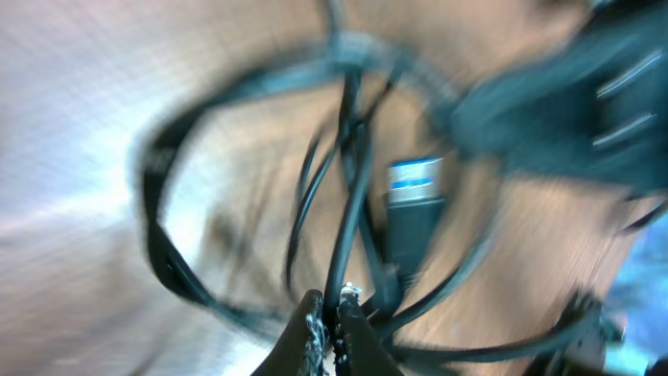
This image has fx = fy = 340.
Quick sanity check: the surface at (175, 167) more than 10 cm out from the camera? (Y/N) Answer: Y
Where along the depth axis is the surface at (500, 290), counting from the camera (cm)? A rough figure will do. Tell me briefly. Answer: Estimated at 39 cm.
Find the distance between the surface at (55, 211) and the camera. Use cm. A rough figure will do. Answer in a sentence. Answer: The depth is 19 cm.
